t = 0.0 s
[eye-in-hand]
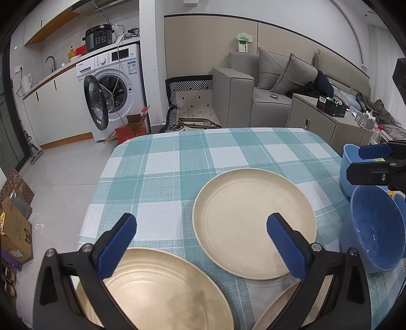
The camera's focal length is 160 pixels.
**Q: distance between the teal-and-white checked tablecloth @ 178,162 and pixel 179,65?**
Roughly 62.6 in in a straight line.

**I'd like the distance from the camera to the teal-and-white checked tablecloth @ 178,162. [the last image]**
13.5 in from the camera.

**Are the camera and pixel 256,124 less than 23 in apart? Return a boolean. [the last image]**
False

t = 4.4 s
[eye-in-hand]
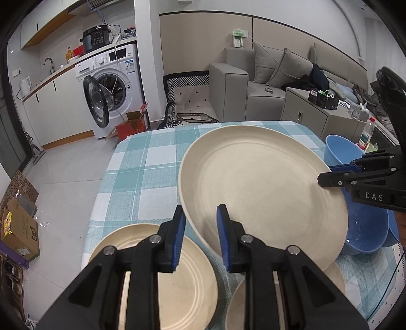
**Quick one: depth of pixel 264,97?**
I'd say 41.7 in.

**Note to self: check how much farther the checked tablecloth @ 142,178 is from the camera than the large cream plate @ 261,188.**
My estimate is 6.8 in.

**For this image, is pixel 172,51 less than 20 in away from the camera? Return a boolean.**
False

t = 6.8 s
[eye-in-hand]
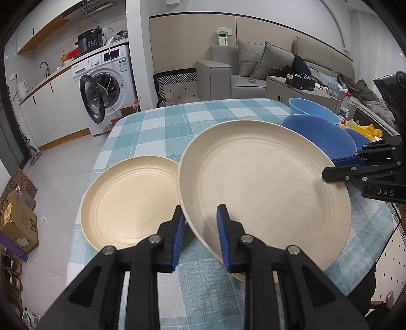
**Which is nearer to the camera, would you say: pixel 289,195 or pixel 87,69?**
Pixel 289,195 is closer to the camera.

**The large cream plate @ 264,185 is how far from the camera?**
Close to 6.4 in.

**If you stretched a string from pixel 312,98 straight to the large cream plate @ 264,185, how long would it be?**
Roughly 33.5 in in a straight line.

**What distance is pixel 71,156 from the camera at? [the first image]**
Close to 46.6 in.

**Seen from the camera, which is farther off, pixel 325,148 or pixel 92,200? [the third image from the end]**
My answer is pixel 325,148.

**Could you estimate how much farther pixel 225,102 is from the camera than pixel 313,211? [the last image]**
by 16.7 in

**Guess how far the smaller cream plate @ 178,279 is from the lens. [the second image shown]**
The depth is 7.1 in.

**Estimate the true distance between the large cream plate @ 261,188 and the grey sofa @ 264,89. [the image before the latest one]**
Estimated: 53.4 in.

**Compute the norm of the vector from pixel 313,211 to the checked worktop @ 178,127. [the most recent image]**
Somewhere around 15.3 in.

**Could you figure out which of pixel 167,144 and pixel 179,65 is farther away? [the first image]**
Pixel 179,65.

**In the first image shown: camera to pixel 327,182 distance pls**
I'd say 11.2 in.

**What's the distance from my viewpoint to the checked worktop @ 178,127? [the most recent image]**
16.9 in, roughly.

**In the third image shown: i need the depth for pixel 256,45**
50.3 in or so.

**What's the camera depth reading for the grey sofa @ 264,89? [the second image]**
The camera is 46.8 in from the grey sofa @ 264,89.

